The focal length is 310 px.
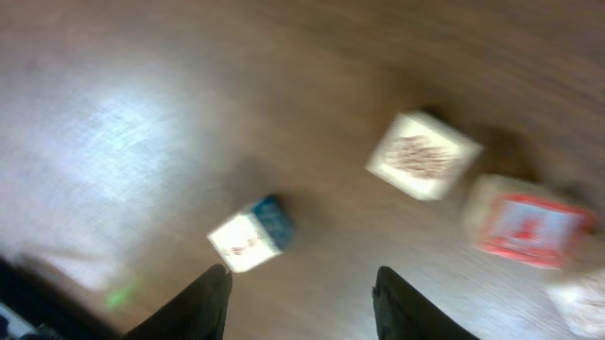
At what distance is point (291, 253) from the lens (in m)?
0.204

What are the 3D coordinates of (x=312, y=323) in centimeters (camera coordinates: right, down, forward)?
(0.9, 10.8, 21.4)

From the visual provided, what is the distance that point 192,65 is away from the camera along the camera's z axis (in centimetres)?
18.9

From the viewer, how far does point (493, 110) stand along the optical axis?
0.486 feet

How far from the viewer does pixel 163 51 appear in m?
0.192

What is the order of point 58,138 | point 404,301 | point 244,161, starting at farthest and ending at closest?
point 58,138
point 244,161
point 404,301

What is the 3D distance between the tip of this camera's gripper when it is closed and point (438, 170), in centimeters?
7.9

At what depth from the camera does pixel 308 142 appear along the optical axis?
18.0 centimetres

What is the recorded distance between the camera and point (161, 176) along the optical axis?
0.716ft

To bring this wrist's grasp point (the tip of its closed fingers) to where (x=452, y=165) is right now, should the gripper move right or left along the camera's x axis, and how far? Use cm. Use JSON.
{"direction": "right", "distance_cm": 6.6}

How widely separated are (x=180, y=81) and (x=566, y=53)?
0.666ft

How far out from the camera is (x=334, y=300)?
20.3cm

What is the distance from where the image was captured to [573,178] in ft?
0.479

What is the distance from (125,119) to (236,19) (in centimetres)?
10.9

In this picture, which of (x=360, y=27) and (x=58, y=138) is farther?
(x=58, y=138)

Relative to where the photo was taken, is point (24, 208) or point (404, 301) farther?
point (24, 208)

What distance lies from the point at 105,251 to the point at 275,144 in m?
0.186

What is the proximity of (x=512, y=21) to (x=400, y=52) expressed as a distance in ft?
0.161

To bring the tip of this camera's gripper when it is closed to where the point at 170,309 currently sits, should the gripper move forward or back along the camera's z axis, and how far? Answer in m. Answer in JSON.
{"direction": "back", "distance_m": 0.030}

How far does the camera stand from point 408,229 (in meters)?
0.176

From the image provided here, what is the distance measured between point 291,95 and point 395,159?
7.2 centimetres

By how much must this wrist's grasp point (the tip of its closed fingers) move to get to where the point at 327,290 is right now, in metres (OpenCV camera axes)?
(0.019, 0.046, 0.108)

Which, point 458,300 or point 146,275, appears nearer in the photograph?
point 458,300

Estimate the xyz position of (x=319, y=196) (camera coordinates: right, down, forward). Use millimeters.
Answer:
(12, 17, 187)

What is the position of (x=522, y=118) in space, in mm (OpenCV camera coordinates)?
(107, -24, 146)

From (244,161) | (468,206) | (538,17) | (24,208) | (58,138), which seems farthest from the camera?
(24,208)

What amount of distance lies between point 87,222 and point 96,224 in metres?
0.010
